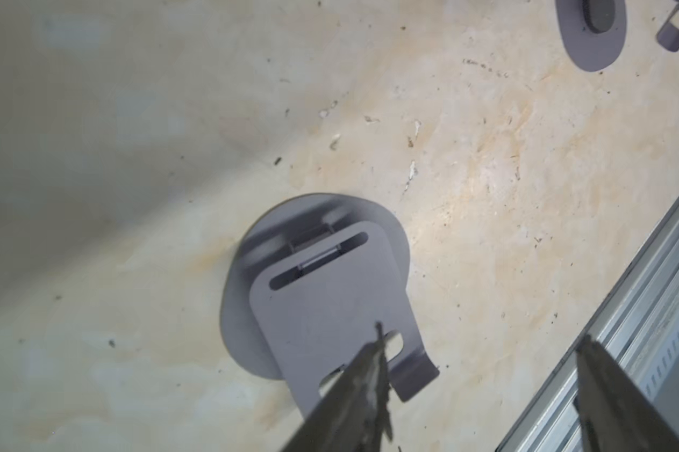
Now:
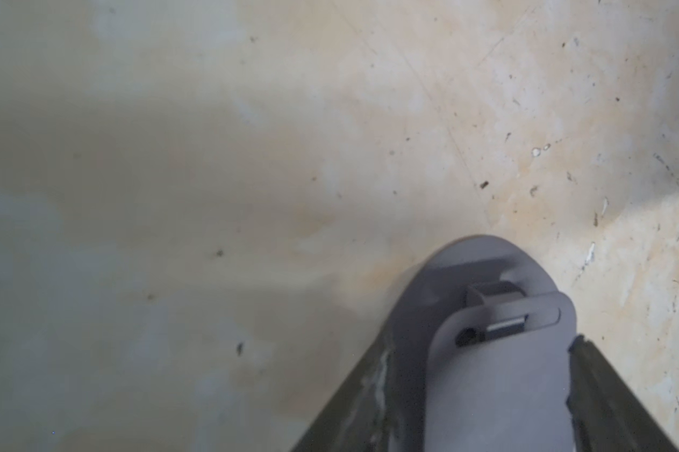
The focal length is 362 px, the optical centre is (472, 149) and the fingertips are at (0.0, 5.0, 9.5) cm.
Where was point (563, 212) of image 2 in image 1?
[372, 150]
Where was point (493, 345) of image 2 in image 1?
[311, 275]
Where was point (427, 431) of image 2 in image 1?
[273, 348]
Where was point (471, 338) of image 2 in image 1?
[290, 278]
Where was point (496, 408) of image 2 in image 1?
[327, 311]
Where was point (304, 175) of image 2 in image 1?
[98, 222]
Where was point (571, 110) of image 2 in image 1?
[351, 61]
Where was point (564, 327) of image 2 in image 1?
[376, 242]
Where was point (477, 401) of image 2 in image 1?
[308, 313]
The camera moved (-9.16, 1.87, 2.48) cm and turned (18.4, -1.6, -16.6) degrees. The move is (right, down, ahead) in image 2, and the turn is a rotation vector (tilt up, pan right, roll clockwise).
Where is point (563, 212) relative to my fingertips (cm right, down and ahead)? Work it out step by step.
Match in image 1: (372, 150)
Lens distortion: small
Without the rotation = (372, 150) rotated by (-18.4, 1.6, 16.6) degrees = (366, 239)
Parallax in x = 366 - 563 = -197 px
Pixels from centre = 366 - 472 = -106 px
Depth = (focal length * move right - pixels from centre * move ahead) / parallax = (362 * (-9.16) - (-106) * 2.48) / (-197) = (-3315.92 - (-262.88)) / (-197) = -3053.04 / (-197) = 15.5 cm
Right of the camera ~ 3.9 cm
Down from the camera ~ 2.5 cm
From the fingertips = (right, down, depth) - fingertips = (3.9, 2.5, 15.5) - (0.0, 5.0, 9.5) = (3.9, -2.5, 6.0) cm
If I closed now, would that point be between the fingertips? no
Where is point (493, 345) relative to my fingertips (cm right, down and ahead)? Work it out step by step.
Match in image 1: (311, 275)
Lens distortion: small
Without the rotation = (311, 275) rotated by (-18.4, 1.6, 16.6) degrees = (247, 359)
Parallax in x = 247 - 493 = -246 px
Pixels from centre = 247 - 472 = -225 px
Depth = (focal length * move right - pixels from centre * move ahead) / parallax = (362 * (-9.16) - (-225) * 2.48) / (-246) = (-3315.92 - (-558)) / (-246) = -2757.92 / (-246) = 11.2 cm
Right of the camera ~ 0.6 cm
Down from the camera ~ 5.7 cm
From the fingertips = (right, down, depth) - fingertips = (0.6, 5.7, 11.2) - (0.0, 5.0, 9.5) = (0.6, 0.7, 1.7) cm
If I closed now, would that point be between the fingertips? maybe
